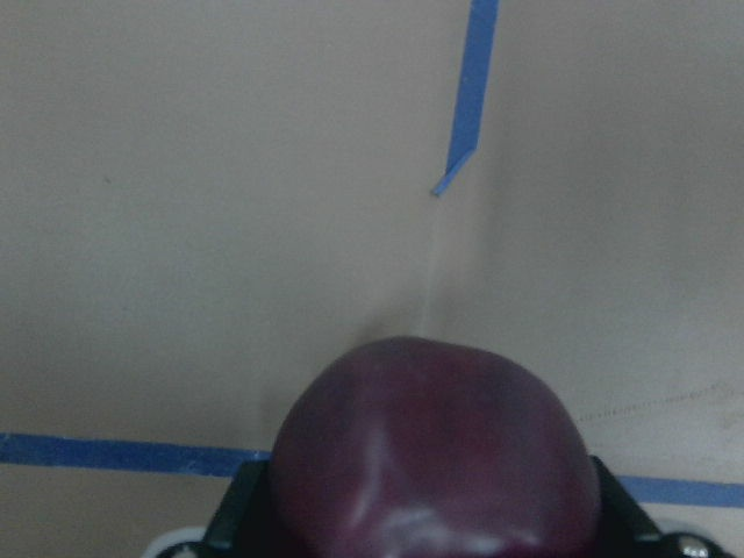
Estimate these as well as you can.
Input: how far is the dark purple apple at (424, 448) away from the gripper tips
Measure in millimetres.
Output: 28
